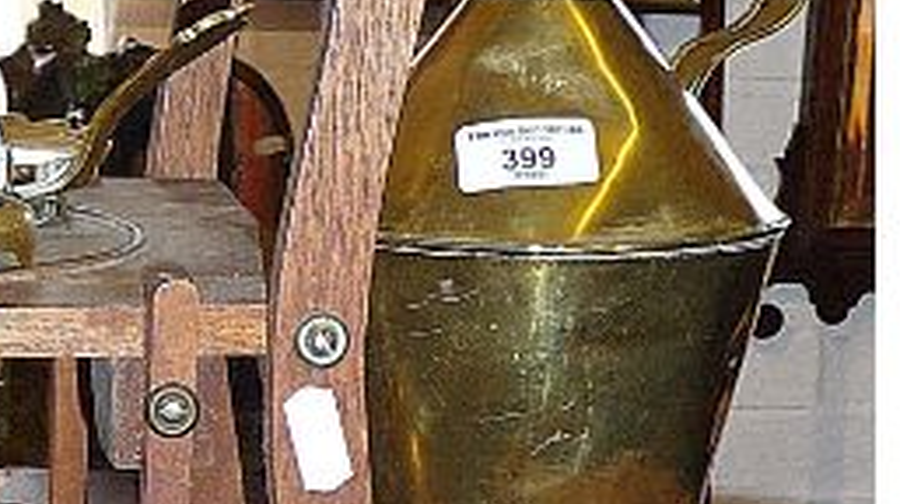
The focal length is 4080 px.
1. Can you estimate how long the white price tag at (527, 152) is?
0.06m.
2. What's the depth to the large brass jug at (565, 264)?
1.63m.
